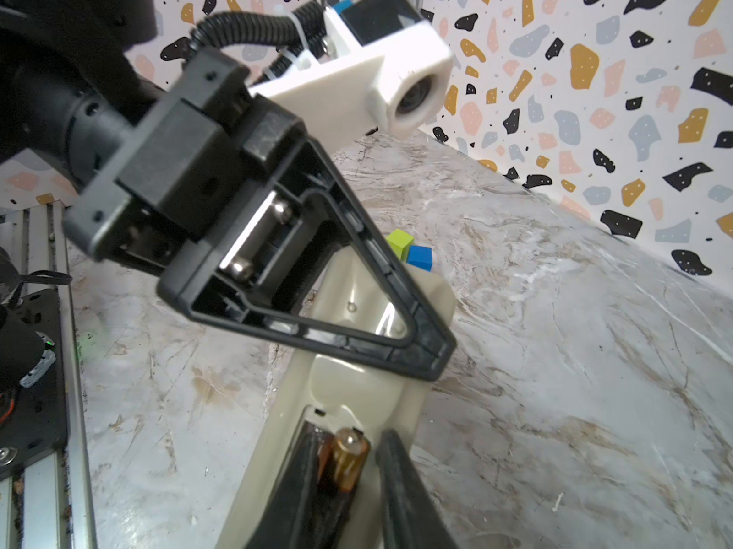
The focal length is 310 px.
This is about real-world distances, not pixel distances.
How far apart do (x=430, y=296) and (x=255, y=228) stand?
6.1cm

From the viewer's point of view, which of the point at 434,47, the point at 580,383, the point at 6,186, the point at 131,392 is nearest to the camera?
the point at 434,47

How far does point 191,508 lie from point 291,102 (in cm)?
28.5

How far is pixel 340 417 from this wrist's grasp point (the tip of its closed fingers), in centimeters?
0.8

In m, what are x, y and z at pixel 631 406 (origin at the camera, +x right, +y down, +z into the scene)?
(0.264, 0.123, 0.326)

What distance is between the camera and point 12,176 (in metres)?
0.437

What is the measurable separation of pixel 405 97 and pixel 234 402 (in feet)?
0.939

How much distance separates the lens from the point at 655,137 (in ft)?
1.536

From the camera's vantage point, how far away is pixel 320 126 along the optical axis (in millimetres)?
130

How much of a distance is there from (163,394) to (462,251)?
0.407 metres

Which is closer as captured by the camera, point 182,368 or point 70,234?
point 70,234

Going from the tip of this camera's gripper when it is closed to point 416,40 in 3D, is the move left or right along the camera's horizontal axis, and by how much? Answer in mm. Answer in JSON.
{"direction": "right", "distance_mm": 26}

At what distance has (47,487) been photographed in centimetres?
23.6

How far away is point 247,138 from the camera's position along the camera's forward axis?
9.0cm

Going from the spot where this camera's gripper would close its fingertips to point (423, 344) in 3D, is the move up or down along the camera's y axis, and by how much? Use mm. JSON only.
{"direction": "up", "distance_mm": 29}

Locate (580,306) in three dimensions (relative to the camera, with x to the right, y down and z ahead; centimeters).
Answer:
(27.2, 3.9, 41.0)

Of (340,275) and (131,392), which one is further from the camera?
(131,392)

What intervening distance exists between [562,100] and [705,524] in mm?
539

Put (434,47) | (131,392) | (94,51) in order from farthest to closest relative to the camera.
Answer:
(131,392)
(434,47)
(94,51)

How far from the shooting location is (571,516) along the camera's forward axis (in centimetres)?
25.9

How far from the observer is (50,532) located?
21.9cm

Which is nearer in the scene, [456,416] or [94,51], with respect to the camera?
[94,51]

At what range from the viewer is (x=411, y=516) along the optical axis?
0.063 metres

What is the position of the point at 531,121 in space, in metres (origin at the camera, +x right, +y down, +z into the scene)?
(0.303, -0.265, 0.585)

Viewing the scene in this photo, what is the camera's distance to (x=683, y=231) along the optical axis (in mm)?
483

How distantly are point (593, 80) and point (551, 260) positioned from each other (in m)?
0.277

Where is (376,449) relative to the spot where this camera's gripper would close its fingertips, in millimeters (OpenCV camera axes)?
(9, 1, 2)
